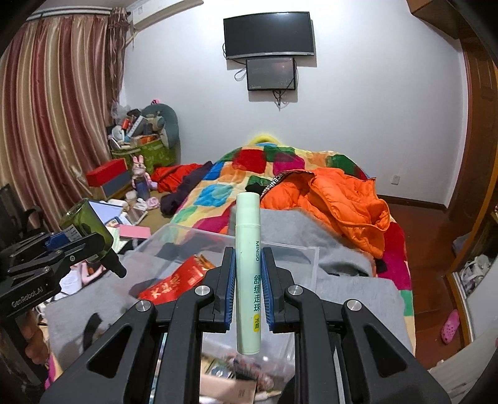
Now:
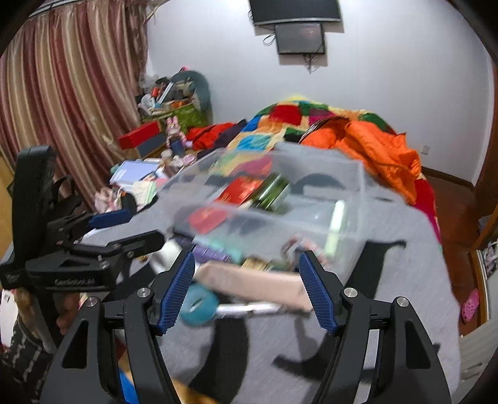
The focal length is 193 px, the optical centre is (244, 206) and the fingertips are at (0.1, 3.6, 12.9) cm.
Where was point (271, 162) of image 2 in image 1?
[224, 240]
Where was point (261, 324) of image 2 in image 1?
out of view
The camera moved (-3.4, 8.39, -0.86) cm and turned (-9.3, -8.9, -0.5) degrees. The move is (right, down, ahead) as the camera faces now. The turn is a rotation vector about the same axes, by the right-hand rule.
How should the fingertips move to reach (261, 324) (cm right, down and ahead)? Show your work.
Same point in image 1: out of view, so can't triangulate
Depth by eye: about 15.4 cm
Right of the camera: about 1.5 cm
Down from the camera: about 11.0 cm
From the fingertips = (right, down, depth) - fingertips = (1.5, 11.0, 15.4) - (0.1, 3.6, 12.9) = (1.4, 7.4, 2.5) cm
Between the fingers? no
